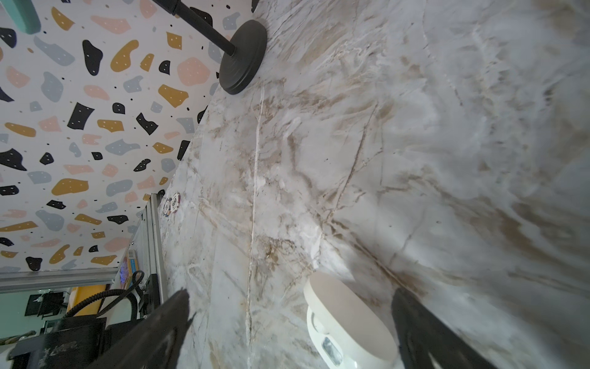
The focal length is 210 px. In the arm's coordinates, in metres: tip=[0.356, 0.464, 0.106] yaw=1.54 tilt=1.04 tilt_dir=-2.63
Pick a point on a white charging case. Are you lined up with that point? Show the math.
White charging case: at (353, 341)
Spot straight below the gripper: (333, 294)
Error right in the picture ~ 0.013 m
Error up in the picture ~ -0.019 m
Picture right, in the arm's axes = (cos(yaw), sin(yaw)) = (cos(1.54), sin(1.54)) = (0.031, 1.000)
Picture up, in the arm's axes = (-sin(yaw), cos(yaw)) = (-1.000, 0.031)
Move = error right * picture right + error up * picture up = 0.013 * (0.031, 1.000) + (-0.019) * (-1.000, 0.031) = (0.019, 0.012) m
New position = tip + move = (0.356, 0.464) + (0.019, 0.012) = (0.375, 0.476) m
Length of the move = sqrt(0.019**2 + 0.012**2) = 0.022 m
Lined up (within 0.02 m)? 0.022 >= 0.02, so no
